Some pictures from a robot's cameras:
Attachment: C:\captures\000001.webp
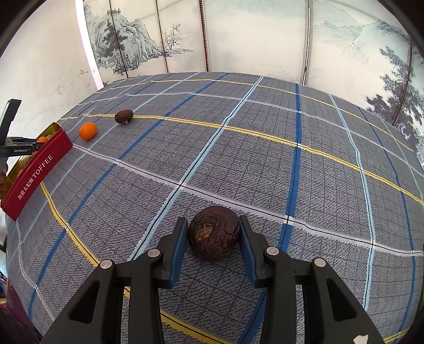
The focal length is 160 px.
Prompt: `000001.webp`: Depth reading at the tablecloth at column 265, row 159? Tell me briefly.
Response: Roughly 172 millimetres from the viewpoint.

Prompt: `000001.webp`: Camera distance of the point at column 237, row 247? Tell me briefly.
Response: Close to 113 millimetres.

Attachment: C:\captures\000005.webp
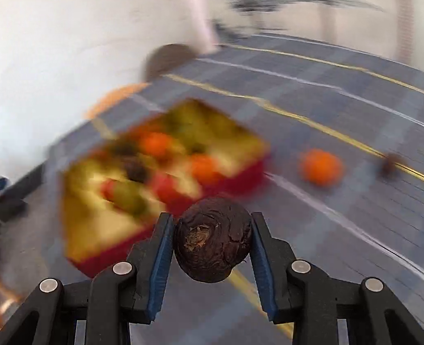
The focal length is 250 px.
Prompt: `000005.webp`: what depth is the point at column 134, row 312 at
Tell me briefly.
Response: It's about 65 millimetres away.

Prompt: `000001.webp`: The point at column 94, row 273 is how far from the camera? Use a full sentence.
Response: The camera is 52 millimetres from the point at column 94, row 273.

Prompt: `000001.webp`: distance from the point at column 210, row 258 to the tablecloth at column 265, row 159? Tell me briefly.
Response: Close to 121 millimetres.

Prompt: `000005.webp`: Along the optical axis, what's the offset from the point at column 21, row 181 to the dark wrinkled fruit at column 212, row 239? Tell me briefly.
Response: Roughly -1386 millimetres.

